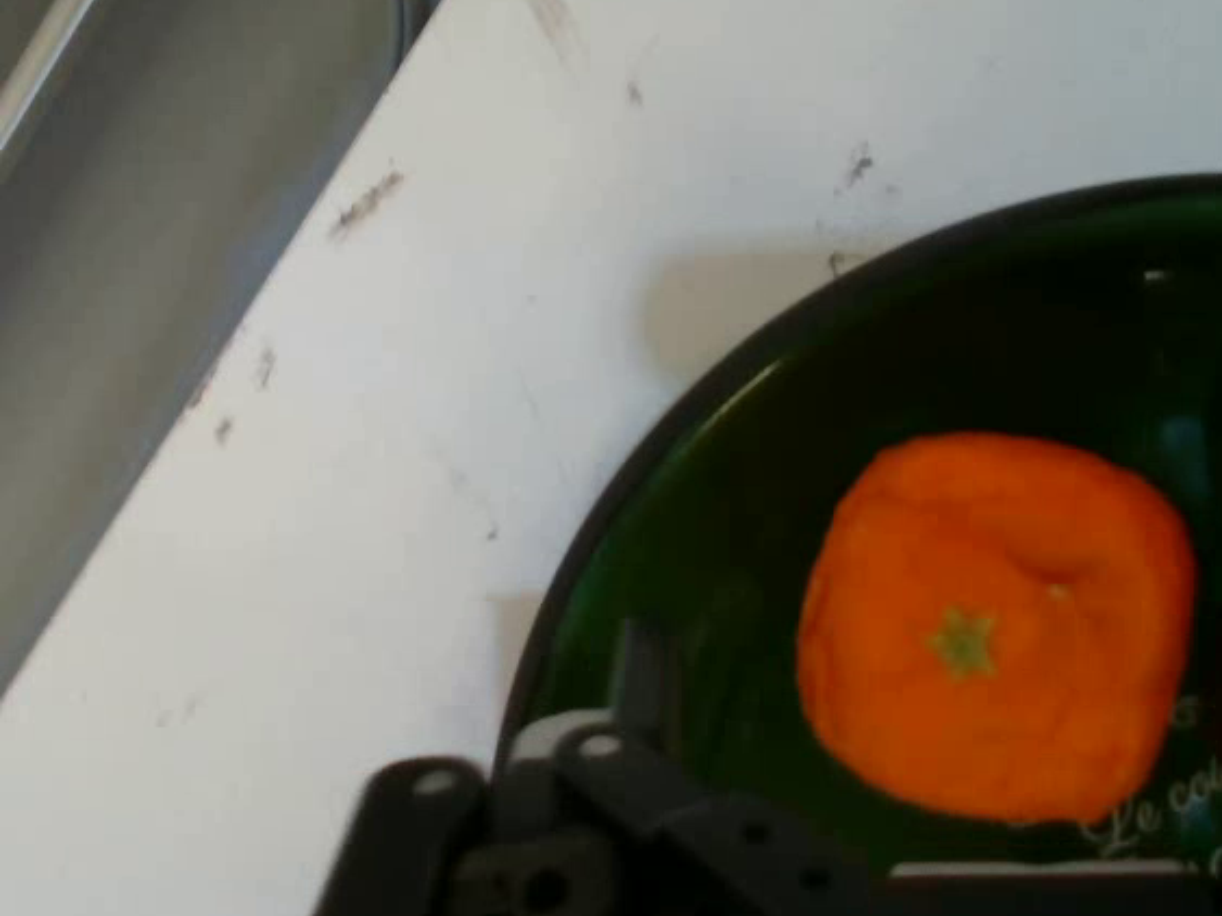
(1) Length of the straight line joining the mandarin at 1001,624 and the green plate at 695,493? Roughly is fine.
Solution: 2 inches.
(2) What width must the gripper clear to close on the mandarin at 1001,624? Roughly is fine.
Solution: 2 inches.
